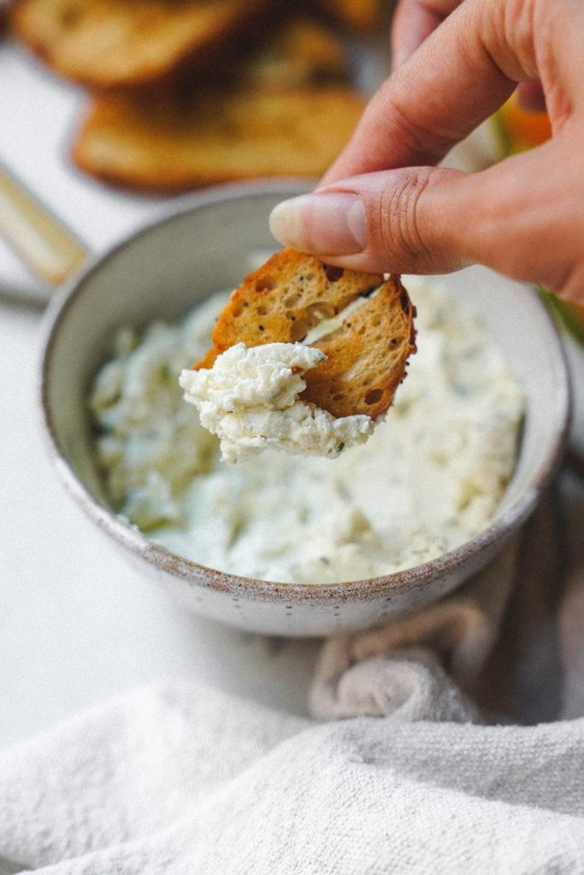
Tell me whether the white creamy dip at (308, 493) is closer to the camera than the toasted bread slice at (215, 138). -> yes
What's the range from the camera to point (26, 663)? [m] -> approx. 0.323 m
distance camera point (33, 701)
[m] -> approx. 0.318 m
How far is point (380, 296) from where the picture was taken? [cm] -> approx. 27.8 cm
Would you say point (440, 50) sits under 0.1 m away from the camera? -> no
